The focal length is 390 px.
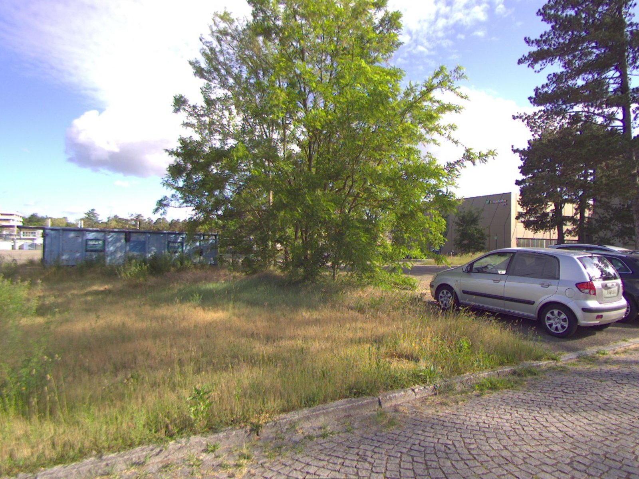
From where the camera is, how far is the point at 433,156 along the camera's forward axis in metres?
13.0

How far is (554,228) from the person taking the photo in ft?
163

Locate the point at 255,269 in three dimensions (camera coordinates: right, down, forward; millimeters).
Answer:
(-2085, 934, 12951)

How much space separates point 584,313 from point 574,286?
45 cm

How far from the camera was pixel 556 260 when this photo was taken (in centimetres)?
693

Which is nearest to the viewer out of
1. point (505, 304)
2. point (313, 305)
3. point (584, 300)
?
point (584, 300)

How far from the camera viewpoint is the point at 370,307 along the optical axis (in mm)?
8278

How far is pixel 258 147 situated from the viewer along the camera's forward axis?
11130mm

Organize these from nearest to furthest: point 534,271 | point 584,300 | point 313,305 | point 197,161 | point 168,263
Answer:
point 584,300 → point 534,271 → point 313,305 → point 197,161 → point 168,263

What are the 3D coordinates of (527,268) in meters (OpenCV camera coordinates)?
(3.91, 0.53, 7.29)

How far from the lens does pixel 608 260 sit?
23.9 ft

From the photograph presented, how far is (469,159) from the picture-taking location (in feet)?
35.6

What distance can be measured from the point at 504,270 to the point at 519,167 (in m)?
50.3

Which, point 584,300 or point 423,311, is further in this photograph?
point 423,311

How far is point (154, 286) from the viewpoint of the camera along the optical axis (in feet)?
33.2

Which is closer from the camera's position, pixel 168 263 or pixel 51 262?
pixel 51 262

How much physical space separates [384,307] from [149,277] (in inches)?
307

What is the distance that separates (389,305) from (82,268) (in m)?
11.1

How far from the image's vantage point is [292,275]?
10675 millimetres

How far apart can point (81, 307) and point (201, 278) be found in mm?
3963

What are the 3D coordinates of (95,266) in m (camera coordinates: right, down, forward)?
(-8.12, 0.96, 14.47)

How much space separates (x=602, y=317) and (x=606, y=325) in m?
0.18

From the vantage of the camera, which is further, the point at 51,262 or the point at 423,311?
the point at 51,262
